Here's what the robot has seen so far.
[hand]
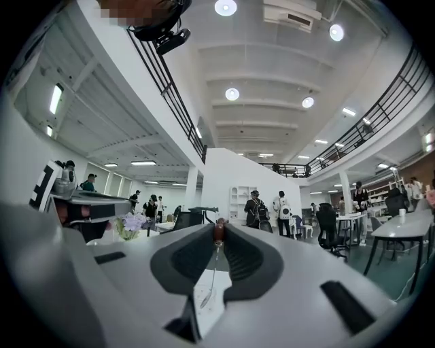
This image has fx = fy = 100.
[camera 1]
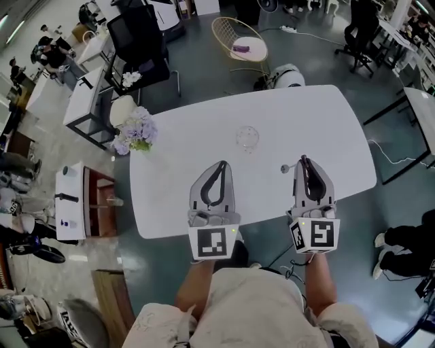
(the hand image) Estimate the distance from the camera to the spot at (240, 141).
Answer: 29.9 ft
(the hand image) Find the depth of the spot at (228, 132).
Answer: 26.7 ft
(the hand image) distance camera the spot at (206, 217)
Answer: 8.8 ft
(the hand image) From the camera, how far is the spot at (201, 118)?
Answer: 18.5 ft
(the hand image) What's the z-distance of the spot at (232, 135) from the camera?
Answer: 27.9 ft
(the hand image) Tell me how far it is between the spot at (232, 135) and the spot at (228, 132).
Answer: 1.8 ft
